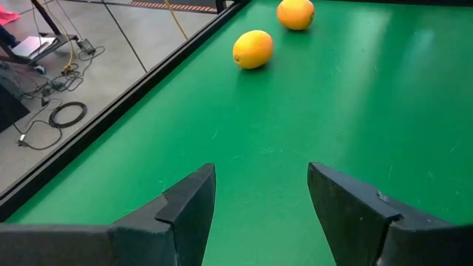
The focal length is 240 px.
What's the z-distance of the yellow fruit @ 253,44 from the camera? The range from the camera to the yellow fruit @ 253,44 is 0.380 m.
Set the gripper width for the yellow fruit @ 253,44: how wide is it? A gripper closing on the yellow fruit @ 253,44 needs an opening of about 0.065 m.
